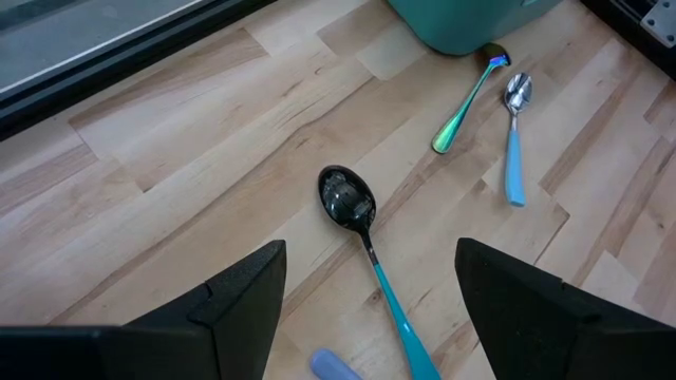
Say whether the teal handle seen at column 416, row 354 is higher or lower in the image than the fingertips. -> In the image, the teal handle seen at column 416, row 354 appears lower than the fingertips.
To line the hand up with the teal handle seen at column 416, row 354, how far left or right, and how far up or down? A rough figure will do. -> Adjust 2 inches to the right and 6 inches down.
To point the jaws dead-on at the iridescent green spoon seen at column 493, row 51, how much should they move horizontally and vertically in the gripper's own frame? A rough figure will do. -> 6 inches to the right and 3 inches up should do it.
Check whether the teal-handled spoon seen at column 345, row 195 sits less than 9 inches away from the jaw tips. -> yes
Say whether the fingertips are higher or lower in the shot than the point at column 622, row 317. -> In the shot, the fingertips appear higher than the point at column 622, row 317.
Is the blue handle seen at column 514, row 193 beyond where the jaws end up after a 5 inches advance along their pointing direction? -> yes
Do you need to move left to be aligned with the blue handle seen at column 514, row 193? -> no
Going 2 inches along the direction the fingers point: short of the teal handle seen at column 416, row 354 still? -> yes
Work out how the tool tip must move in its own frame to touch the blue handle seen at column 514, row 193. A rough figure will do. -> The fingertips will meet the blue handle seen at column 514, row 193 after a gripper-frame move of 6 inches to the right, 2 inches down and 8 inches forward.
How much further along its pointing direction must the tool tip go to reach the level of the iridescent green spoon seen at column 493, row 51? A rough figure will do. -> 12 inches more.
